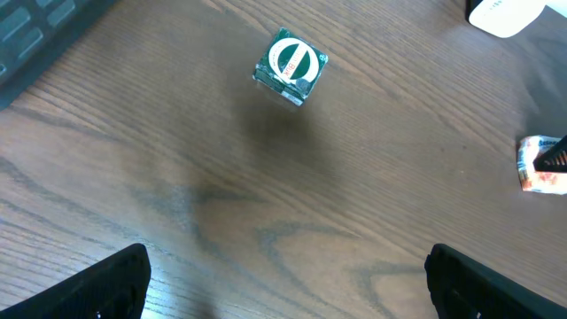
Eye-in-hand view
For this image, determine the depth of pixel (x=500, y=103). 42.8 cm.
Distance from camera to pixel (x=175, y=272): does it exceed 15 cm? Return a boolean. True
How far away does pixel (x=275, y=107) sit from the point where this was shot? 31.5 cm.
What's the range from the camera to pixel (x=389, y=213)? 32.6 cm.
Could you tell me how far apart pixel (x=500, y=103) and pixel (x=527, y=176) really are? 11.5 cm.
Range to pixel (x=467, y=62)? 42.7 cm.
what depth is pixel (x=124, y=255) at 8.5 cm.
